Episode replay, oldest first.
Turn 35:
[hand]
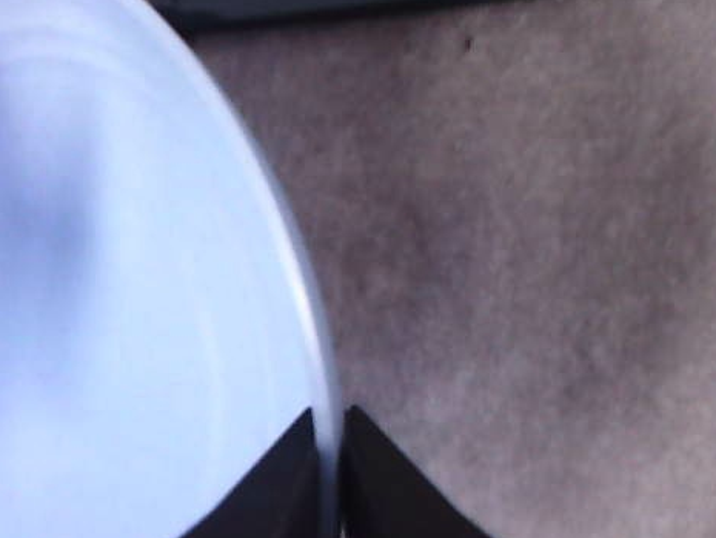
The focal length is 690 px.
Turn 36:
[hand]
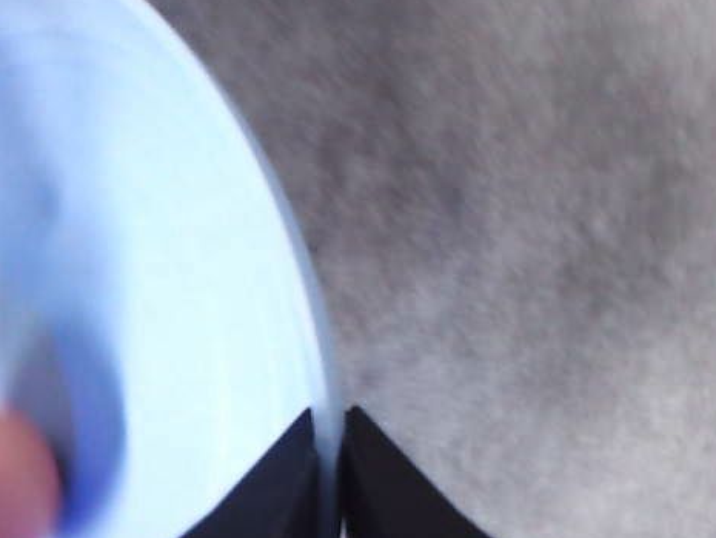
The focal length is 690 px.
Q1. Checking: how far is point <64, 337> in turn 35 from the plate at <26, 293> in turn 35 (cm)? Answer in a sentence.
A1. As the crow flies, point <64, 337> in turn 35 to the plate at <26, 293> in turn 35 is 1.9 centimeters.

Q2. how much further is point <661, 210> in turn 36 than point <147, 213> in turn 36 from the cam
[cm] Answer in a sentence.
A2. From the viewpoint, point <661, 210> in turn 36 is farther than point <147, 213> in turn 36 by approximately 2.5 centimeters.

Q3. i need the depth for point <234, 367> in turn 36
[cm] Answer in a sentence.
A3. The range from the camera to point <234, 367> in turn 36 is 14.6 centimeters.

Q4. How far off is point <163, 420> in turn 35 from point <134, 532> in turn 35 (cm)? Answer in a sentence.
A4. distance from point <134, 532> in turn 35 to point <163, 420> in turn 35 is roughly 2.9 centimeters

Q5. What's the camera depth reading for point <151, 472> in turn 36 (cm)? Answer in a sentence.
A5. Point <151, 472> in turn 36 appears at a camera distance of 16.1 centimeters.

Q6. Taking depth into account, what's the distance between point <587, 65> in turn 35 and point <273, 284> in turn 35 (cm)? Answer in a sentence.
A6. Point <273, 284> in turn 35 lies at a distance from point <587, 65> in turn 35 of about 14.1 centimeters.

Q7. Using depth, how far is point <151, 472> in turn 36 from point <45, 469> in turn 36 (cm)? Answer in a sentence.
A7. The distance separating point <151, 472> in turn 36 and point <45, 469> in turn 36 is roughly 3.4 centimeters.

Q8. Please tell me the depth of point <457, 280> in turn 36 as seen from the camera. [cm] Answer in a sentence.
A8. The camera sees point <457, 280> in turn 36 at a depth of 20.8 centimeters.

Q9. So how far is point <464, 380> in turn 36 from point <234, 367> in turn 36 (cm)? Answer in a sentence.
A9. From point <464, 380> in turn 36 to point <234, 367> in turn 36 it is 8.4 centimeters.

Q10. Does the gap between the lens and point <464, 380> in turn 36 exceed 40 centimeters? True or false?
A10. false

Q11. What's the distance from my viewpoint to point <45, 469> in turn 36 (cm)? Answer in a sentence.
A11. Measured from the camera, point <45, 469> in turn 36 is 17.4 centimeters away.

